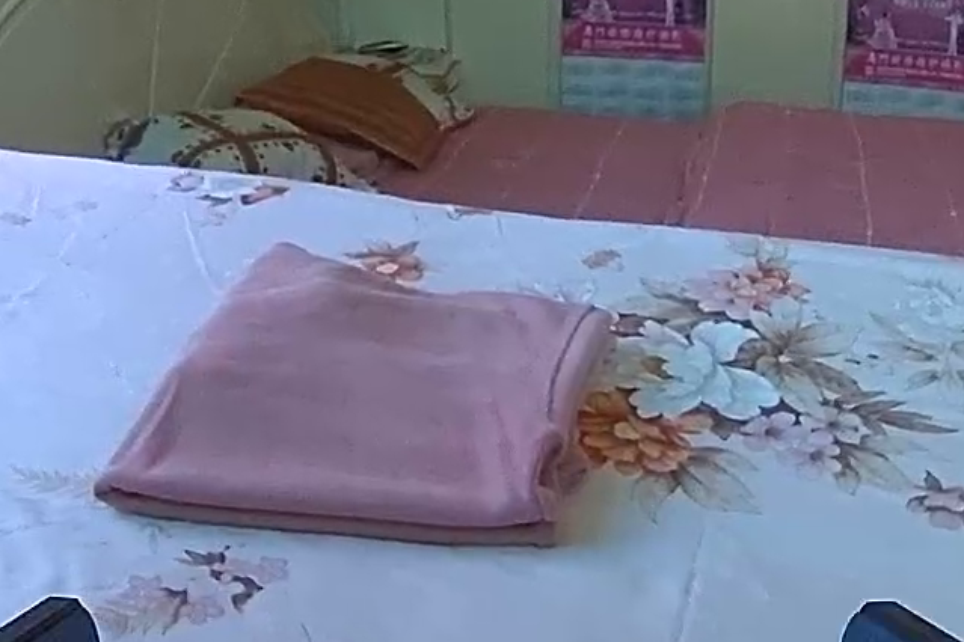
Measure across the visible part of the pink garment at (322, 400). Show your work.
Actual size ≈ 24.4 cm
Edges: (172, 370), (580, 453)
Size in pixels = √((580 − 172)² + (453 − 370)²) = 416 px
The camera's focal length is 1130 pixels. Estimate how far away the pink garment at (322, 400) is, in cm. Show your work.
Distance = focal length × actual size ÷ size in pixels = 1130 × 24.4 ÷ 416 = 66.3 cm
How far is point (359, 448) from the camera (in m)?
0.621
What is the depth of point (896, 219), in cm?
171.8
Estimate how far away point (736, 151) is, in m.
2.072
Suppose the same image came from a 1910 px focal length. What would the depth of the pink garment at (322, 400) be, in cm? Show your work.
Distance = focal length × actual size ÷ size in pixels = 1910 × 24.4 ÷ 416 = 112.0 cm
